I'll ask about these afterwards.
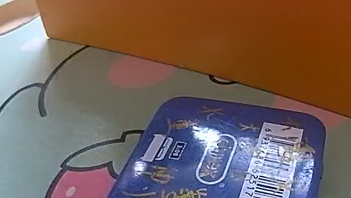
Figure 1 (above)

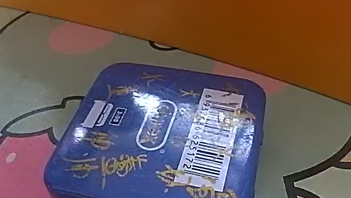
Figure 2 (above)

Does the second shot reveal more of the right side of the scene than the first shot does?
yes
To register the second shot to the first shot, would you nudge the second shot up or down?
down
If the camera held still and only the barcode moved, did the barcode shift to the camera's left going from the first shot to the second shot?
yes
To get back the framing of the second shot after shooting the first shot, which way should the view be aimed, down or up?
down
